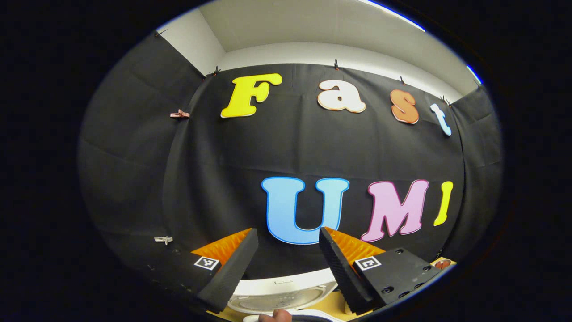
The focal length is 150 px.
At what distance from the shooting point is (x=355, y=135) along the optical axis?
546 mm

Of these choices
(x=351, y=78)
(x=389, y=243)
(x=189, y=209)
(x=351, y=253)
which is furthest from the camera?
(x=351, y=78)

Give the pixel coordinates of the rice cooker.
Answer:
(281, 295)

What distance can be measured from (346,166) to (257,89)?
0.606 meters

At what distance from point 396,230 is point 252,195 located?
0.648m

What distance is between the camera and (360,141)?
538 millimetres

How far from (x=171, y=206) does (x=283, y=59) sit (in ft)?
3.860

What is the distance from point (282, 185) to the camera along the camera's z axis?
20.58 inches

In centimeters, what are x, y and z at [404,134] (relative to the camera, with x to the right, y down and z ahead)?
(58.6, -16.3, 51.9)

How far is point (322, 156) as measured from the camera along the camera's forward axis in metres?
0.538

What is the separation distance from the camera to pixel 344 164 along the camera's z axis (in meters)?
0.522

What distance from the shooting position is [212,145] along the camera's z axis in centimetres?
58.7

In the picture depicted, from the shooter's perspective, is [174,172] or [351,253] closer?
[351,253]

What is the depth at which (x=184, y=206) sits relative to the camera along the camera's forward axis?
52.3 centimetres

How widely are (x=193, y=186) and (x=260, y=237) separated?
0.391m

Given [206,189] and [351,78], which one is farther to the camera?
[351,78]

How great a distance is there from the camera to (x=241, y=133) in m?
0.589

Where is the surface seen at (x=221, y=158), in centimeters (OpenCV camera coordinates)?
(-28.0, -2.8, 57.0)
